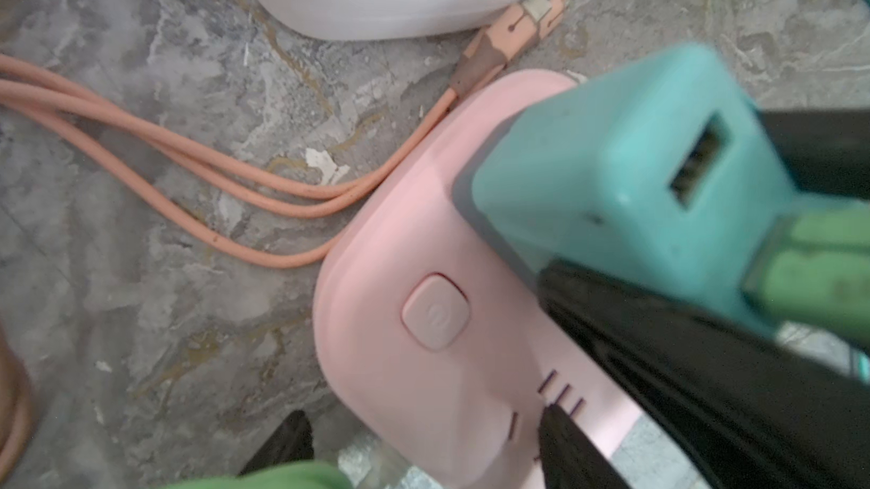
**What movement along the gripper's own three axes takes its tips to the square button? No need to be exact. Reply in plain English.**
0 cm to the right, 3 cm up and 1 cm forward from the fingertips.

